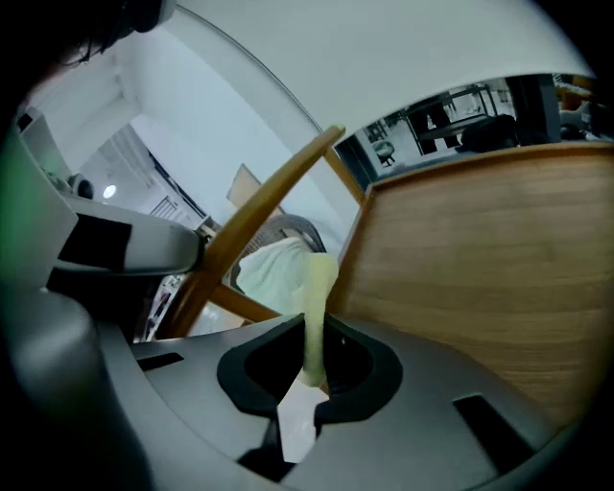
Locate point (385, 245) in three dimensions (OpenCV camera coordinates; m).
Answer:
(0.086, 0.002, 0.164)

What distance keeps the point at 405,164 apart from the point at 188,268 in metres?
1.081

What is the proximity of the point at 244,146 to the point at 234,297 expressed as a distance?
0.715 metres

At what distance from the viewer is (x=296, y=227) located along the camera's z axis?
75.4 cm

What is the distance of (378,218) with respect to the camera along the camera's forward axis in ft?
0.651

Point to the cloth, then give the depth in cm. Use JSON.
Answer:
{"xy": [316, 301], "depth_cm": 9.8}

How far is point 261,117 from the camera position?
406 millimetres

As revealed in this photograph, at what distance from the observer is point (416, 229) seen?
145mm

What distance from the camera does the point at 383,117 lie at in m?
0.384

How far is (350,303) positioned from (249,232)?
12.8cm

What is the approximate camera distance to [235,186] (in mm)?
924

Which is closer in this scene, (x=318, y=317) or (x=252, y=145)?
(x=318, y=317)

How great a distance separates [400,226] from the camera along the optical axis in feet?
0.537

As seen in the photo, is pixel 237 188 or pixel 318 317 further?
pixel 237 188

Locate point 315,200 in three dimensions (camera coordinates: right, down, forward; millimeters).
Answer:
(7, -188, 628)

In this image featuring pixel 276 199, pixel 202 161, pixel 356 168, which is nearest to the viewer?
pixel 276 199

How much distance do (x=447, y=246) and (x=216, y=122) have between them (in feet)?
3.017

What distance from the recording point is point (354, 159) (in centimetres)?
70.9
